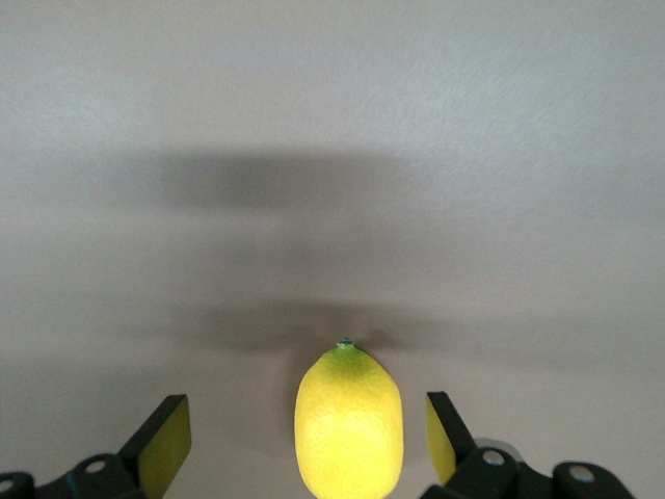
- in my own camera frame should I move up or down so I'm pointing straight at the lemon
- down
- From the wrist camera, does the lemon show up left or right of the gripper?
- right
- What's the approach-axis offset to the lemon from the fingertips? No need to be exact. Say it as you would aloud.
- one inch
